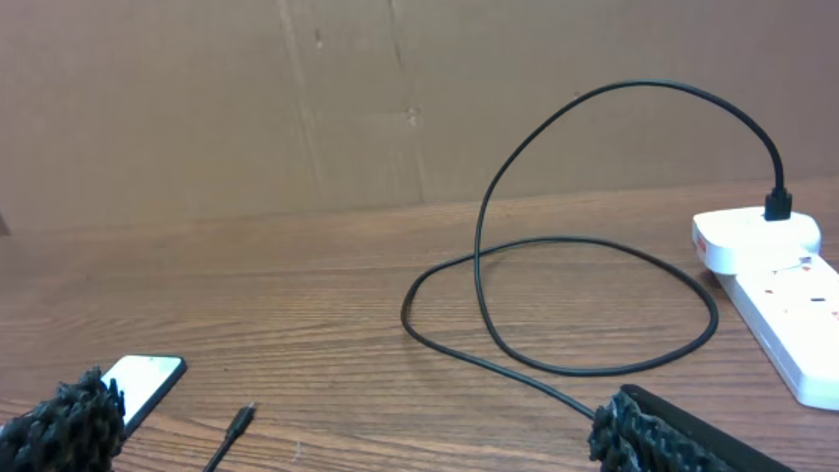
<question>Robot, how far forward along the gripper's axis is the phone from your fingertips? Give it in millimetres. Answer in a sentence.</question>
<answer>The forward distance from the fingertips along the tool axis to the phone is 262 millimetres.</answer>
<question>Need the left-right offset of the phone wrt the fingertips. Give it in millimetres. Answer in a sentence.</question>
<answer>Seen from the wrist camera, the phone is offset from the fingertips by 200 millimetres to the left.</answer>
